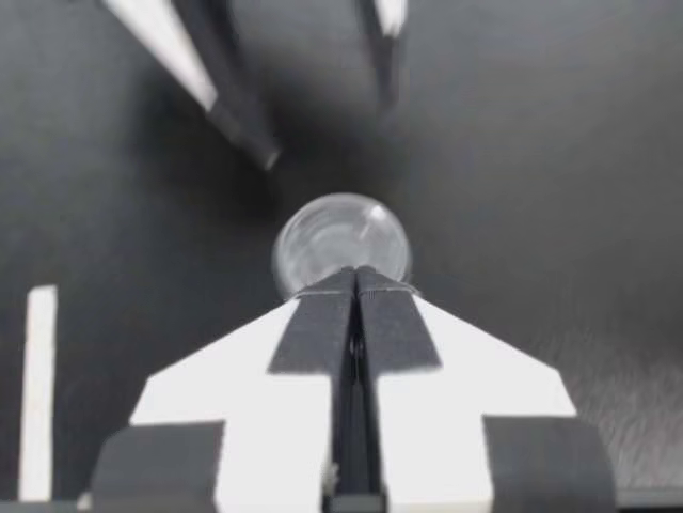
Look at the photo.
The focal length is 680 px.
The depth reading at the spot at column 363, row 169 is 0.27 m.
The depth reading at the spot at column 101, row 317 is 0.24 m.
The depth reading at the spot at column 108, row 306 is 0.24 m.
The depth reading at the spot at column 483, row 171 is 0.28 m.
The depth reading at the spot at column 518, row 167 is 0.28 m.
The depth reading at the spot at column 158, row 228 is 0.26 m.
